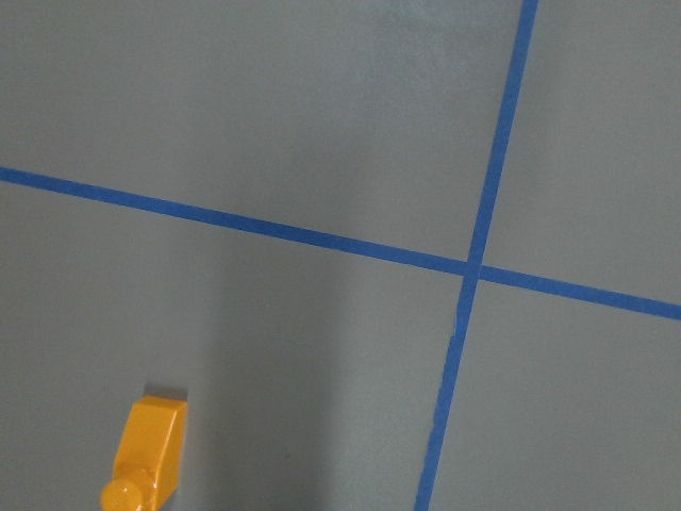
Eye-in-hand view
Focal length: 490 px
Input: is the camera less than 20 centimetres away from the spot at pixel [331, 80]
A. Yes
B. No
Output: B.
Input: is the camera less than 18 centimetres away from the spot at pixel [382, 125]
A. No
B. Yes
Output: A.
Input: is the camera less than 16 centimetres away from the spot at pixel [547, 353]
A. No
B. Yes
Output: A.
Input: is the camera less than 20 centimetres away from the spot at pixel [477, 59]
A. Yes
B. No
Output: B.
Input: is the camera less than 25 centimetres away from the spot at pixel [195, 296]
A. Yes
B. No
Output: B.
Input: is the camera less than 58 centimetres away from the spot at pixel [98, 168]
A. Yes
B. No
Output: A.
